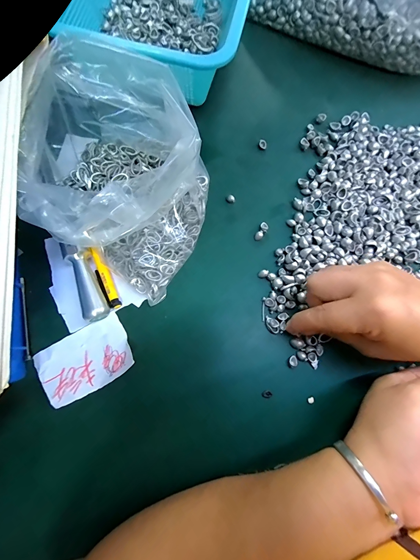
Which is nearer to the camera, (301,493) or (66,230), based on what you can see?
(301,493)

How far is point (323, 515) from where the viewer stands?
159 millimetres

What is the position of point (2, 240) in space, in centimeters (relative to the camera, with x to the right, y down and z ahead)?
(-11.6, -2.2, 15.1)

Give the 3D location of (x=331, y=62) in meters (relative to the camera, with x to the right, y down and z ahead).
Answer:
(0.161, -0.288, 0.356)

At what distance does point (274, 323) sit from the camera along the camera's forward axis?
0.251 meters

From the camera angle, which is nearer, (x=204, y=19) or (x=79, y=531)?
(x=79, y=531)

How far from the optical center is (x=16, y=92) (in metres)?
0.170

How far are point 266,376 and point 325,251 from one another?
0.136m

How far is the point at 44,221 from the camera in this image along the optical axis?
0.654 feet

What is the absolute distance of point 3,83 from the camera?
0.166 m

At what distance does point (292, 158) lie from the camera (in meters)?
0.308

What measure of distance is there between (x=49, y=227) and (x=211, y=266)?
140mm

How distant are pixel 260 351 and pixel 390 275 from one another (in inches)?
4.83

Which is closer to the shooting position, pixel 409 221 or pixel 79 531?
pixel 79 531

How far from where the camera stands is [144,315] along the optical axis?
0.246m

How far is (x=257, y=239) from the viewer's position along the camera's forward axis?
0.275 m

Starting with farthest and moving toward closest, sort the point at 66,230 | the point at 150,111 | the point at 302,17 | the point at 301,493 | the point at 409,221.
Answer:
1. the point at 302,17
2. the point at 409,221
3. the point at 150,111
4. the point at 66,230
5. the point at 301,493

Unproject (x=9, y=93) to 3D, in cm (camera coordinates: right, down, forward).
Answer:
(-12.5, -11.6, 16.7)

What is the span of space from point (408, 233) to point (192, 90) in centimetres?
27.8

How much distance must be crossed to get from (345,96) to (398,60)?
0.064 metres

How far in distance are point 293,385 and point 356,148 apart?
271 millimetres

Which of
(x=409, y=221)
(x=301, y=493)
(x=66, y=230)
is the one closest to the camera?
(x=301, y=493)

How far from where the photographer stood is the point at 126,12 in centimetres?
32.5
